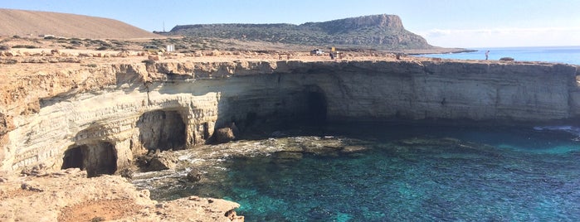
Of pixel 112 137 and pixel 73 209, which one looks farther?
pixel 112 137

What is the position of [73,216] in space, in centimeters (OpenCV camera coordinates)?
(-634, 310, 1216)

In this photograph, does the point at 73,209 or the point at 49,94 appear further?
the point at 49,94

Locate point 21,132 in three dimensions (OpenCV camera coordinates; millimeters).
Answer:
(-11598, 952, 17969)

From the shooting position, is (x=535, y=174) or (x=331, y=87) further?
(x=331, y=87)

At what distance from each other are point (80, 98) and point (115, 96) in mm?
2392

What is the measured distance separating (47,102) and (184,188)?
25.6ft

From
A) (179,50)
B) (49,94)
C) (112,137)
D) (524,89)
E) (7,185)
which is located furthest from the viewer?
(179,50)

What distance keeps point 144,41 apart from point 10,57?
40.4m

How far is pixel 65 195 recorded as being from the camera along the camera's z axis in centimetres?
1308

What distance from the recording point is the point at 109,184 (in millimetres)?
14336

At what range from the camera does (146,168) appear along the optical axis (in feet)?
82.9

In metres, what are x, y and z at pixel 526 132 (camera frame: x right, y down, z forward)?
(19.52, 1.82, 34.28)

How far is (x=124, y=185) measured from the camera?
1447 centimetres

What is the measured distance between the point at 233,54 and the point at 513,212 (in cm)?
2955

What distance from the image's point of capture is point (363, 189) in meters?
22.4

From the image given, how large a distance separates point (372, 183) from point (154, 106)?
14533mm

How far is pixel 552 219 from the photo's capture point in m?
18.6

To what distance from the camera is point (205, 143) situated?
30922 mm

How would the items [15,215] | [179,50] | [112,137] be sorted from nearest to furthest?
[15,215]
[112,137]
[179,50]

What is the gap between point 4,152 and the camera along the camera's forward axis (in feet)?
53.2

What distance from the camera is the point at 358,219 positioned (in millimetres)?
18562

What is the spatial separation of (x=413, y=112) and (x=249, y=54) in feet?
56.9
